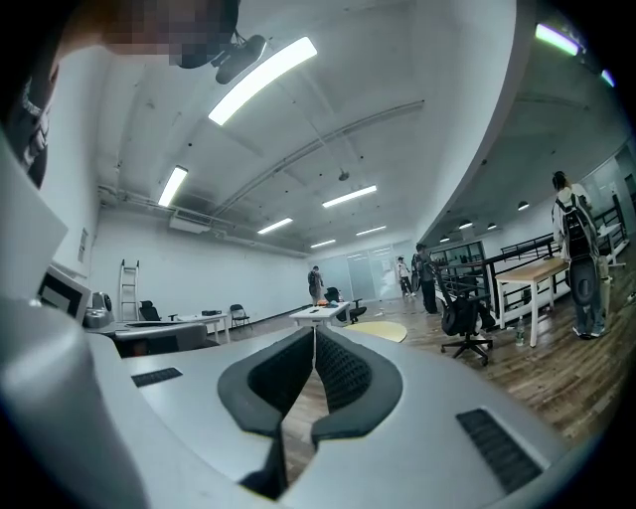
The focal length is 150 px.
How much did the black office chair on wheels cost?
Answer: I can't tell the chair's price from this photo.
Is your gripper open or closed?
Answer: My gripper looks nearly closed, with the tips of its two black jaws almost touching.
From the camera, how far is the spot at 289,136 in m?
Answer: 2.15m
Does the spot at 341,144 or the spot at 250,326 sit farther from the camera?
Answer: the spot at 250,326
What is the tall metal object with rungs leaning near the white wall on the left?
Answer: It is a ladder.
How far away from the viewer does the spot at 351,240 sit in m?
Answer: 6.61m
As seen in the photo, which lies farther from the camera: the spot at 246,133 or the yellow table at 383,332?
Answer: the spot at 246,133
